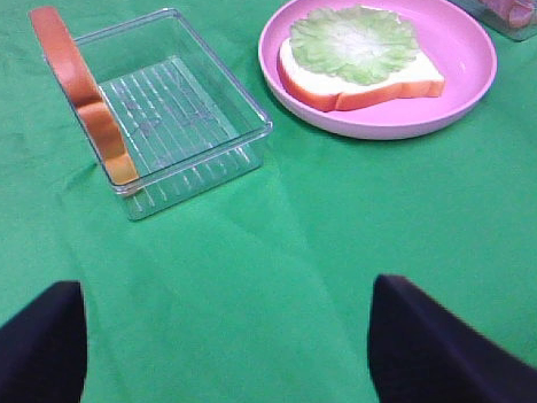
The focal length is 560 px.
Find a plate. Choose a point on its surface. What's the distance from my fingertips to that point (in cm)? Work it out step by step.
Where the fingertips would meet: at (224, 317), depth ≈ 12.1 cm
Plate: at (454, 41), depth ≈ 54.4 cm
Forward = object depth - fingertip depth = 54.4 - 12.1 = 42.3 cm
Right of the fingertips ≈ 22.0 cm
Down from the fingertips ≈ -15.3 cm
Straight-line distance = √(forward² + right² + down²) = √(42.3² + 22.0² + (-15.3)²) = 50.1 cm
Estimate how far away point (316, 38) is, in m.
0.536
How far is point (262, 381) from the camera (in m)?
0.356
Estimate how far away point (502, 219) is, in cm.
42.7
